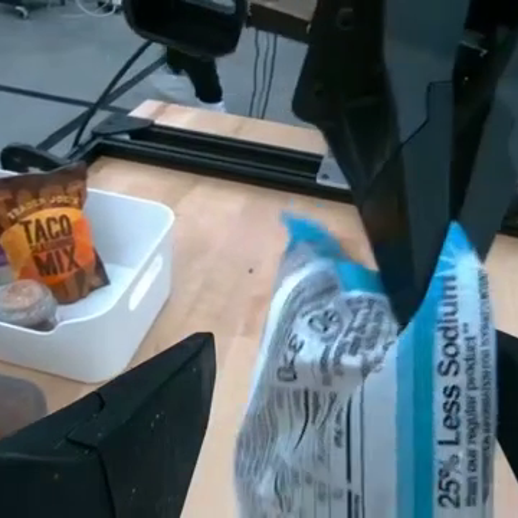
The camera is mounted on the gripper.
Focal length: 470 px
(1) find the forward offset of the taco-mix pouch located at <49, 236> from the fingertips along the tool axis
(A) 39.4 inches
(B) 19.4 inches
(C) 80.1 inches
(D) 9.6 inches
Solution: (D) 9.6 inches
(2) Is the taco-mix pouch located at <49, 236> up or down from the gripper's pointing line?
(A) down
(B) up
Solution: (A) down
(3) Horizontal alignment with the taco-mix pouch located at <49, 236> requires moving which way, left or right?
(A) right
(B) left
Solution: (B) left
